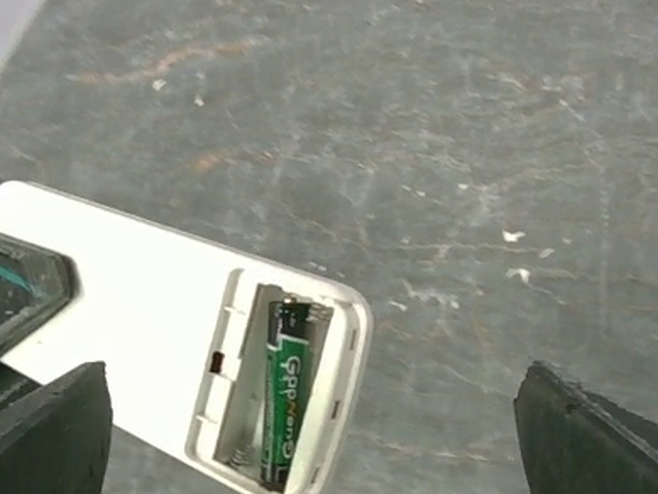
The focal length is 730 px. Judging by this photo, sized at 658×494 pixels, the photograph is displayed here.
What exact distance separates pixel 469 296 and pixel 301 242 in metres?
0.12

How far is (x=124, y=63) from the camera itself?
0.61 metres

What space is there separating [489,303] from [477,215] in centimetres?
5.7

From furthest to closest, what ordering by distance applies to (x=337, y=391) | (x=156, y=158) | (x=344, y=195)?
(x=156, y=158) → (x=344, y=195) → (x=337, y=391)

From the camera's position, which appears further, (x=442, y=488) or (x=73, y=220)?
(x=442, y=488)

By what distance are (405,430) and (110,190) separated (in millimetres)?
300

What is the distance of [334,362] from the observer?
6.37 inches

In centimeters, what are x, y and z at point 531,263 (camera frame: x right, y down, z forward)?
(11.5, 1.0, 41.7)

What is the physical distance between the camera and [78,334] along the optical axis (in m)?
0.20

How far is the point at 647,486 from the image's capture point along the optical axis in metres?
0.09

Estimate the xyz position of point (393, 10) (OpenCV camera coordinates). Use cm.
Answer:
(4.6, -16.7, 53.1)

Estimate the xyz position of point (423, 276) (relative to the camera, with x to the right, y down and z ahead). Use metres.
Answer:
(0.057, 0.018, 0.438)

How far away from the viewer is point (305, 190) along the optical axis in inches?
19.49

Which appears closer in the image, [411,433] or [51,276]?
[51,276]

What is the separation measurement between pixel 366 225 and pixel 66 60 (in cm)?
34.2

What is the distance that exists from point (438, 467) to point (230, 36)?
36.7 cm

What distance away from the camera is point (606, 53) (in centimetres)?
45.5

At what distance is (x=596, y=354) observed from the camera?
38.4 centimetres

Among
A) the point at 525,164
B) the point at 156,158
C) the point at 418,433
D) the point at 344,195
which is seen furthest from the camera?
the point at 156,158

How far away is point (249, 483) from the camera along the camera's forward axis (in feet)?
0.55

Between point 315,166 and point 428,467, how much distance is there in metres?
0.21

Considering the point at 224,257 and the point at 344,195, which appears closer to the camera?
the point at 224,257

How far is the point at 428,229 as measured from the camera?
17.70 inches
